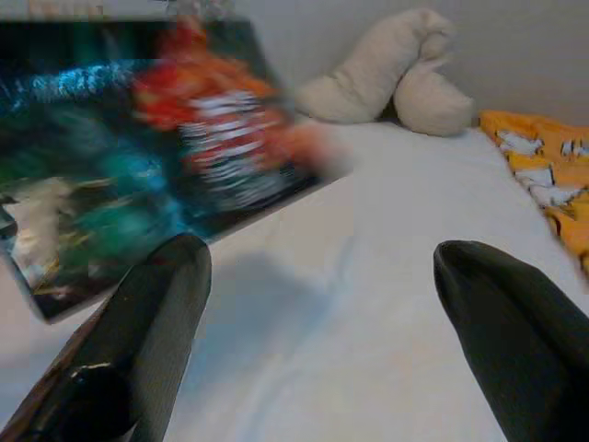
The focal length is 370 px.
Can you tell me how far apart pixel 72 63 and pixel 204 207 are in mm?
105

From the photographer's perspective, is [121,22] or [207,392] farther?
[207,392]

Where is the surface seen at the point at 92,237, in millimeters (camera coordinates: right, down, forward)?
(-105, 10, 197)

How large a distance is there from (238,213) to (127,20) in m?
0.130

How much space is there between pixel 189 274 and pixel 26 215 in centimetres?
14.7

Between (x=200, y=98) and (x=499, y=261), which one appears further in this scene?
(x=200, y=98)

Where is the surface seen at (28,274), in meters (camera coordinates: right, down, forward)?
(-0.127, 0.028, 0.181)

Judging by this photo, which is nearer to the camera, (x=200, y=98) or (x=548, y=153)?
(x=200, y=98)

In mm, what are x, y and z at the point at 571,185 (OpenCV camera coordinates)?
(517, -59, 689)

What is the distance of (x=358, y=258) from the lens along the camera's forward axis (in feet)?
1.430

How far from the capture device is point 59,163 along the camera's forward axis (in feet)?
0.643

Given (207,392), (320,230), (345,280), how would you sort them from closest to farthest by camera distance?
(207,392), (345,280), (320,230)

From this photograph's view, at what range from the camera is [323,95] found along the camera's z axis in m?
0.966

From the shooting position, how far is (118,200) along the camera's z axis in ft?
0.681

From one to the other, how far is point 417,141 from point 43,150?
31.99 inches

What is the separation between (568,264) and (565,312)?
1.623 feet

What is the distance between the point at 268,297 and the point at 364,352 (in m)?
0.103

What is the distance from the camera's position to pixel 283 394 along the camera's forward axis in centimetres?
27.0

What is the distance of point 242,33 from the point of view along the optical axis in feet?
0.876

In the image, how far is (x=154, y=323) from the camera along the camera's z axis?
65 millimetres

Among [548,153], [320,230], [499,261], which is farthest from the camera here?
[548,153]

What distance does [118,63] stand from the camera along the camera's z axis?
0.216 m

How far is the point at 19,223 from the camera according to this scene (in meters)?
0.183
